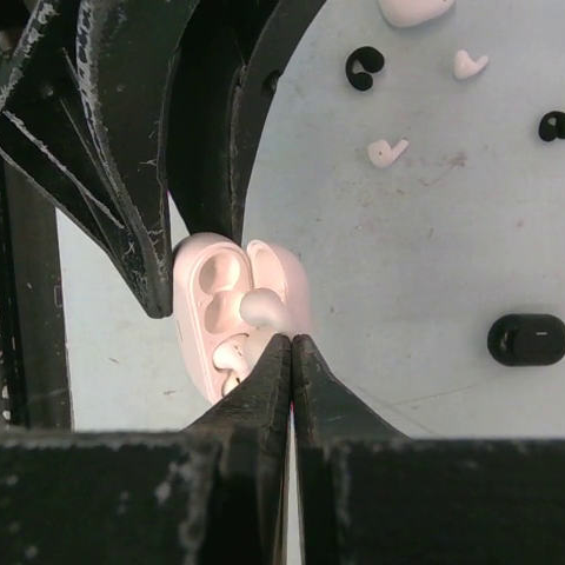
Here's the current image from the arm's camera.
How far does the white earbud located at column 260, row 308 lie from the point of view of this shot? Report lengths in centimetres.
The z-distance from the camera to the white earbud located at column 260, row 308 is 15.9 centimetres.

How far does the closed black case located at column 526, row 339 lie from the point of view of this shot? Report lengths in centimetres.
The z-distance from the camera to the closed black case located at column 526, row 339 is 36.7 centimetres.

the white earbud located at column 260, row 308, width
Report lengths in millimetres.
The real-world width of the white earbud located at column 260, row 308 is close to 17 millimetres.

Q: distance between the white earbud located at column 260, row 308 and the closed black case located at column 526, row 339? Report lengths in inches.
A string stretched from the white earbud located at column 260, row 308 to the closed black case located at column 526, row 339 would measure 10.9 inches.

